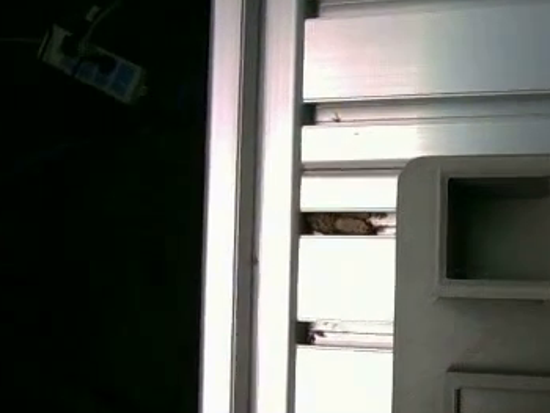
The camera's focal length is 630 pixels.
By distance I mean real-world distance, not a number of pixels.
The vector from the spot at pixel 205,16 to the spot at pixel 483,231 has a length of 104.2 cm.
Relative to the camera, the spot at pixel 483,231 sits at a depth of 20.2 cm.
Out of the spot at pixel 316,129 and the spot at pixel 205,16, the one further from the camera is the spot at pixel 205,16.
